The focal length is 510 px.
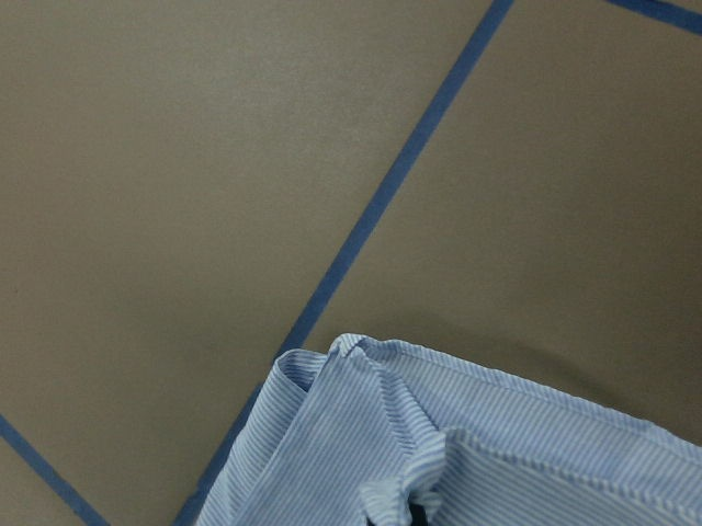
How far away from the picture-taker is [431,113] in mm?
274

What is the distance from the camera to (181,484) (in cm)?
27.6

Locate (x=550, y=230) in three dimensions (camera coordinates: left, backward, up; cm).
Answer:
(-9.6, -24.7, 1.5)

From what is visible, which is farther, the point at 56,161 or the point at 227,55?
the point at 56,161

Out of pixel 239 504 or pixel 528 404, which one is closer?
pixel 528 404

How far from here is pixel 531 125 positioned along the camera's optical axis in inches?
10.12

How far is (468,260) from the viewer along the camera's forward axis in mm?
253

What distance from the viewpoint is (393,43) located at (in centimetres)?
28.6

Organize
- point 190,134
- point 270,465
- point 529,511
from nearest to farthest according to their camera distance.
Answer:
point 529,511 → point 270,465 → point 190,134

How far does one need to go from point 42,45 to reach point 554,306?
0.389 metres

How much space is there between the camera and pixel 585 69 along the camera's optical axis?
25.3cm

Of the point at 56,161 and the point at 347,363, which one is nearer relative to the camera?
the point at 347,363

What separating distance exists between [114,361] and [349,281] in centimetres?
15.2

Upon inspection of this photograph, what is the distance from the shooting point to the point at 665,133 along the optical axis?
0.780ft

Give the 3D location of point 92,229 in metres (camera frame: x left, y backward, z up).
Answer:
(0.166, -0.324, 0.020)

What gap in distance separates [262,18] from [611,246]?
9.47 inches

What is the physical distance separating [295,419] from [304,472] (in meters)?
0.025

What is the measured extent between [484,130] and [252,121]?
0.134 m

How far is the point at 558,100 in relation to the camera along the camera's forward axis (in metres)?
0.255

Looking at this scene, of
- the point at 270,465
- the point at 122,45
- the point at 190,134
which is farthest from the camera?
the point at 122,45

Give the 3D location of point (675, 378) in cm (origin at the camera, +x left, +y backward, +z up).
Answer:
(-14.1, -22.1, -5.1)

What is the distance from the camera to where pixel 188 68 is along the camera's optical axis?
32.0 centimetres

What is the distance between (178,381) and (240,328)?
0.048 m
